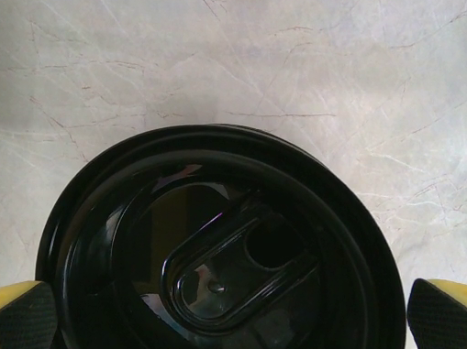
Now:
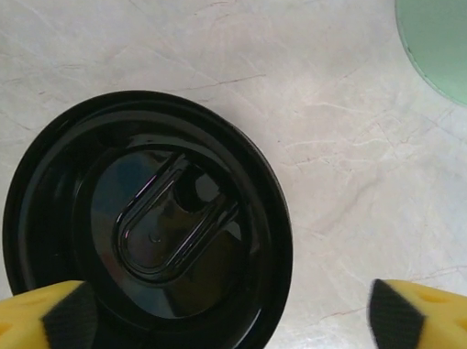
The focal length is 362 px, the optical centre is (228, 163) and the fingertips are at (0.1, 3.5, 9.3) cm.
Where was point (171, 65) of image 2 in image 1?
[238, 85]
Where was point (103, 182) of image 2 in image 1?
[153, 212]
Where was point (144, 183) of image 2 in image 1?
[206, 220]
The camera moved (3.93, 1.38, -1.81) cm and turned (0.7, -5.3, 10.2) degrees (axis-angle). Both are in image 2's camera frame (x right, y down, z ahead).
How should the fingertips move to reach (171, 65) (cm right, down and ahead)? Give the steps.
Same point in image 1: (238, 85)
Lens distortion: small
With the camera's turn undone = (238, 85) rotated by (-0.7, 5.3, -10.2) degrees = (258, 86)
Shift in x = 258 − 171 = 87 px
Pixels from centre = 258 − 228 = 30 px
Depth = (focal length × move right − pixels from centre × move ahead) ÷ shift = (362 × 3.93 − 30 × (-1.81)) ÷ 87 = (1422.66 − (-54.3)) ÷ 87 = 1476.96 ÷ 87 = 17.0 cm
Right of the camera = (x − centre x) × depth ÷ focal length = (171 − 228) × 17.0 ÷ 362 = -2.7 cm
Down from the camera = (y − centre y) × depth ÷ focal length = (65 − 163) × 17.0 ÷ 362 = -4.6 cm
Offset = (right, down, depth) − fingertips = (-2.7, -4.6, 17.0) − (0.1, 3.5, 9.3) = (-2.8, -8.1, 7.7) cm
Between the fingers? no
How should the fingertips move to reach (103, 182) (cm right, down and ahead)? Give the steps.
Same point in image 1: (153, 212)
Lens distortion: small
With the camera's turn undone = (153, 212) rotated by (-0.7, 5.3, -10.2) degrees = (197, 225)
Shift in x = 197 − 103 = 94 px
Pixels from centre = 197 − 228 = -31 px
Depth = (focal length × move right − pixels from centre × move ahead) ÷ shift = (362 × 3.93 − (-31) × (-1.81)) ÷ 94 = (1422.66 − 56.11) ÷ 94 = 1366.55 ÷ 94 = 14.5 cm
Right of the camera = (x − centre x) × depth ÷ focal length = (103 − 228) × 14.5 ÷ 362 = -5.0 cm
Down from the camera = (y − centre y) × depth ÷ focal length = (182 − 163) × 14.5 ÷ 362 = 0.8 cm
Offset = (right, down, depth) − fingertips = (-5.0, 0.8, 14.5) − (0.1, 3.5, 9.3) = (-5.1, -2.7, 5.2) cm
Between the fingers? no
